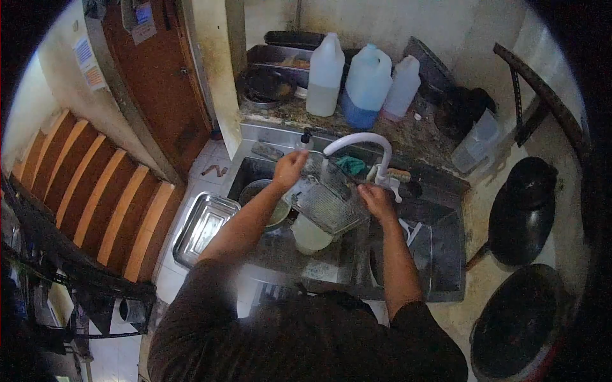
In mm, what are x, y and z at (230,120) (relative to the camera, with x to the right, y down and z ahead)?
(-304, -346, 788)

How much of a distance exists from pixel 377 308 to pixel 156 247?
171.9 centimetres

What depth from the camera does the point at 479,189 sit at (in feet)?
2.15

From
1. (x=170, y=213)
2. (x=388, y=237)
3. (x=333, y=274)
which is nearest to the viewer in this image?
(x=388, y=237)

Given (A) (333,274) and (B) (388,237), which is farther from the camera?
(A) (333,274)

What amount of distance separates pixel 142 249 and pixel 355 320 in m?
1.58

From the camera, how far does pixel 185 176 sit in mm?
1605

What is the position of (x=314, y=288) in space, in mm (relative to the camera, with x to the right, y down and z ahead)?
(49, 278, 552)

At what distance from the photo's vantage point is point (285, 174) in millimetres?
491

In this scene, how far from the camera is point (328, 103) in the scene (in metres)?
0.64

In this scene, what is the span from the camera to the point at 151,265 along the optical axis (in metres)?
1.27

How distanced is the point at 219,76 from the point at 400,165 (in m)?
0.84

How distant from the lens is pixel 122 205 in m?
1.11

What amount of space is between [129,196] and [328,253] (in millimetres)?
1585

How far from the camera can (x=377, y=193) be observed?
0.50 meters

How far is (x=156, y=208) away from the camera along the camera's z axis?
1346mm

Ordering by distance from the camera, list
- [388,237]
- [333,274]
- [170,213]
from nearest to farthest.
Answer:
1. [388,237]
2. [333,274]
3. [170,213]

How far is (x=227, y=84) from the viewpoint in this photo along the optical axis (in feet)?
2.08

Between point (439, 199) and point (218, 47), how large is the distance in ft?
3.87

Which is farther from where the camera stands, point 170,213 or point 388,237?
point 170,213

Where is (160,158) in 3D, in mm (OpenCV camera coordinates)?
(-1067, -301, 1220)

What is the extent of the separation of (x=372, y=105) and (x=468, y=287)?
0.92 metres
